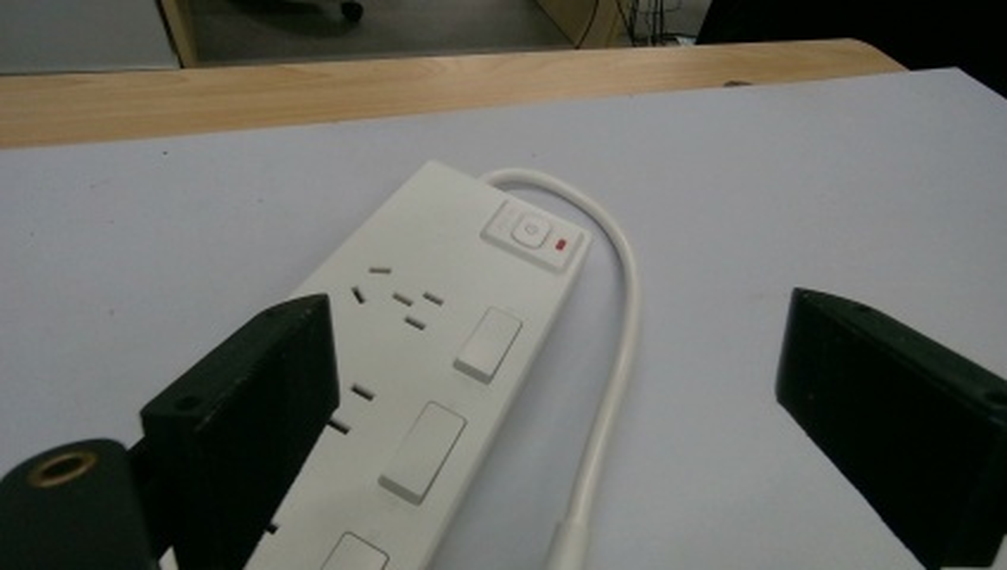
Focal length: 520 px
Question: What would you say the width of the switch @ 407,478 is (inches)? Just the number.
Answer: 0.5

Question: how long the switch @ 407,478 is (inches)? Just the number.
Answer: 1.1

Question: the white plastic power strip @ 445,281 vs the switch @ 407,478, which is further away
Answer: white plastic power strip

